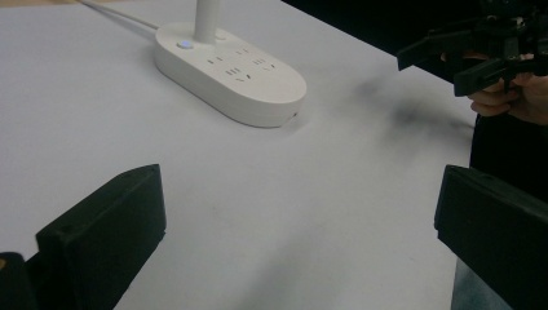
Q1. So how far away from us is the small button located at (x=185, y=44) in this picture (centimeters)? Answer in JSON.
A1. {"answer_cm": 28.5}

Q2. How far off is the small button located at (x=185, y=44) from the surface at (x=428, y=49) (centimeters)? Answer in JSON.
A2. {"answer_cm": 28.1}

Q3. In this picture, how far from the camera is the surface at (x=92, y=63) (centimeters)? Answer in JSON.
A3. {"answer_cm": 27.4}

Q4. depth of the surface at (x=212, y=36)
Use centimeters. Answer in JSON.
A4. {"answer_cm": 29.7}

Q5. Give me the depth of the surface at (x=428, y=49). Use centimeters. Answer in JSON.
A5. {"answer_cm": 33.5}

